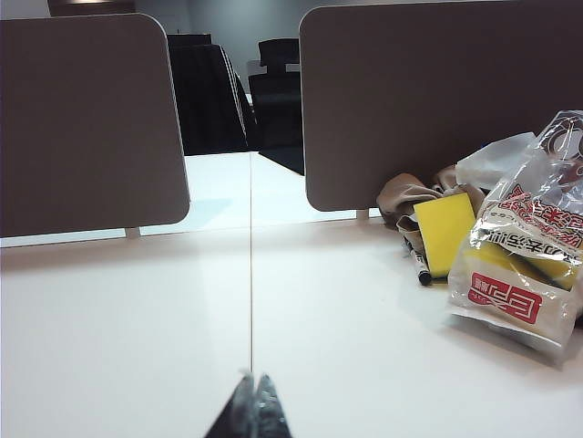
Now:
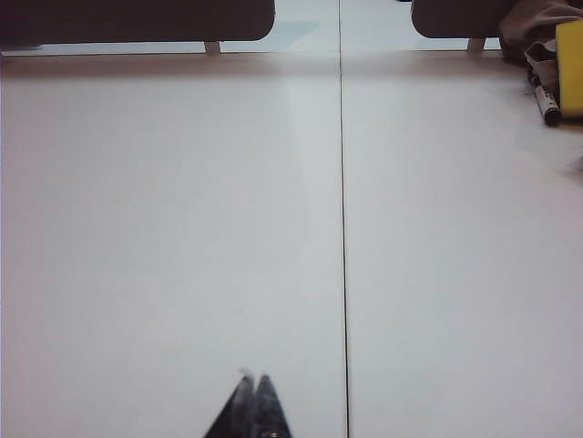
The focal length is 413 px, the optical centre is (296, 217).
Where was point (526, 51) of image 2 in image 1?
[397, 223]
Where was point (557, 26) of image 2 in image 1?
[415, 206]
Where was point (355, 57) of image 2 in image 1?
[264, 231]
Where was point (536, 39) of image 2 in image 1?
[403, 213]
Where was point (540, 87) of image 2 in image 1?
[413, 251]
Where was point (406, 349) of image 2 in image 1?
out of view
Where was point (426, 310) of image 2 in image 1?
out of view
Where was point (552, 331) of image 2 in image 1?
out of view
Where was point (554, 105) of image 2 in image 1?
[424, 268]
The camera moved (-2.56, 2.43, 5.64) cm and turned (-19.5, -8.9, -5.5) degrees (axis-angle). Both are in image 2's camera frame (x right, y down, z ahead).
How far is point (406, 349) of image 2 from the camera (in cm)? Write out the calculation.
In image 1: out of view, so can't triangulate
Estimated depth ≈ 22.9 cm
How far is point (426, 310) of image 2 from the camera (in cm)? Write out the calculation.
In image 1: out of view, so can't triangulate
Estimated depth ≈ 25.0 cm
